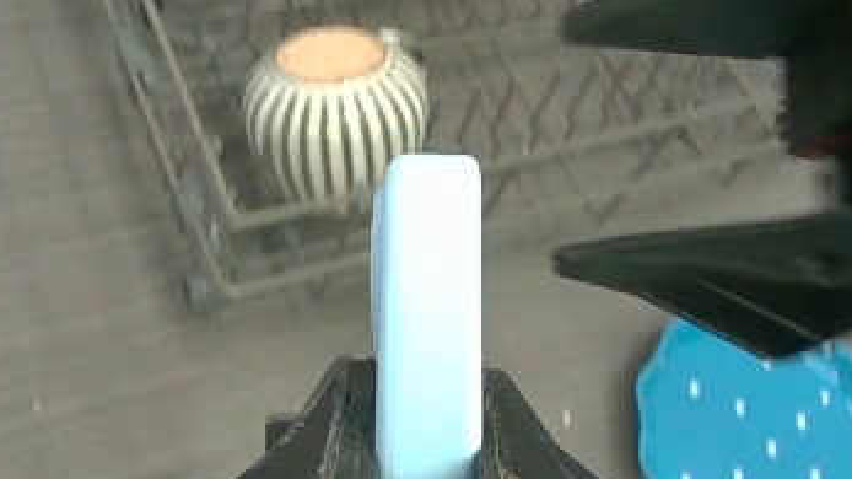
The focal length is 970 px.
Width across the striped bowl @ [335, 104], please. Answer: roughly 0.099 m
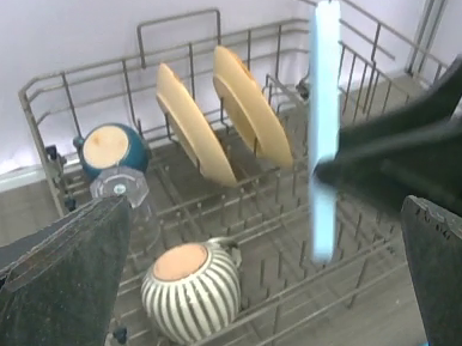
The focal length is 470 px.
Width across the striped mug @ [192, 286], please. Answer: roughly 0.098 m
